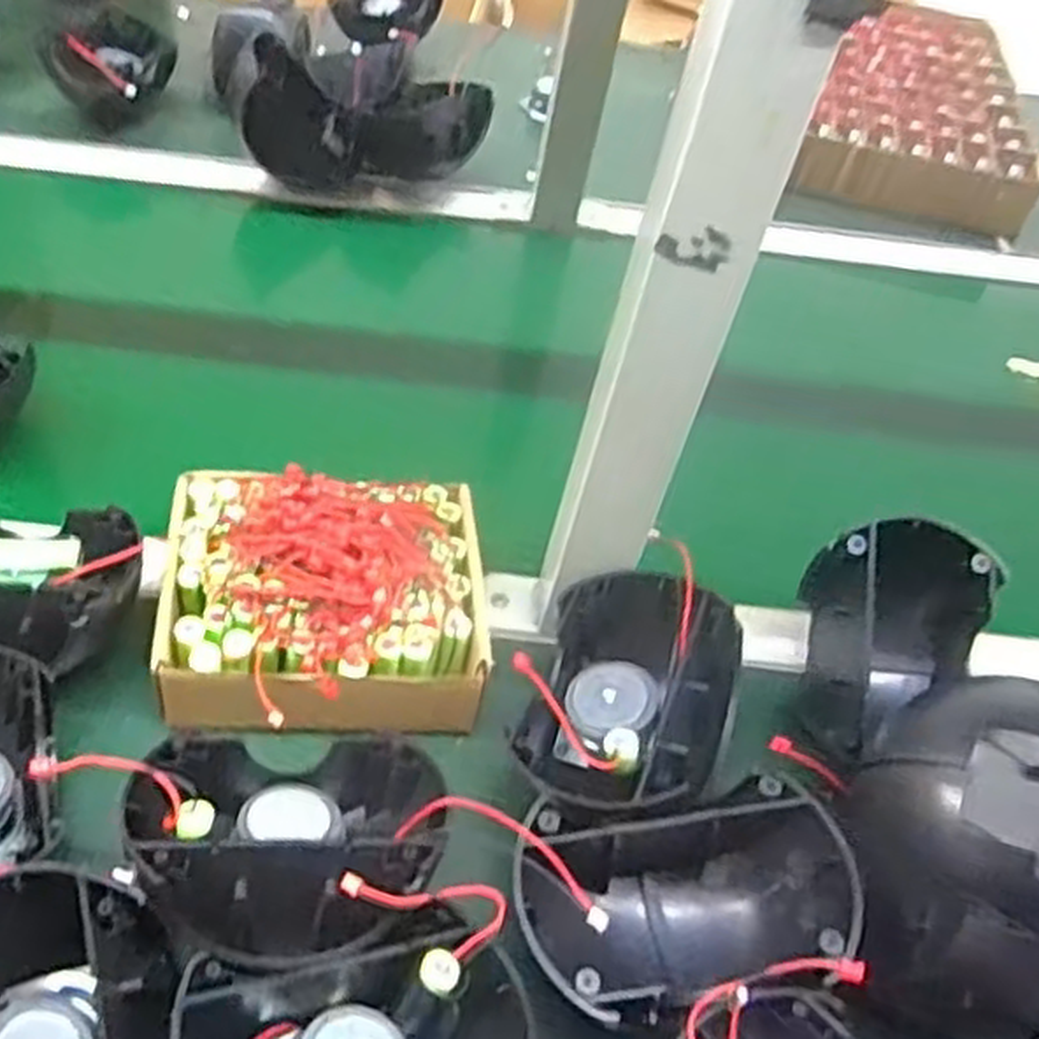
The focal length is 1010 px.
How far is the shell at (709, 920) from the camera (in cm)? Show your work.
Edge pixels: (511, 902), (864, 902)
True size ≈ 14.9 cm
Size in pixels = 864 - 511 = 353 px
Depth = focal length · true size / size in pixels = 1010 · 14.9 / 353 = 42.6 cm
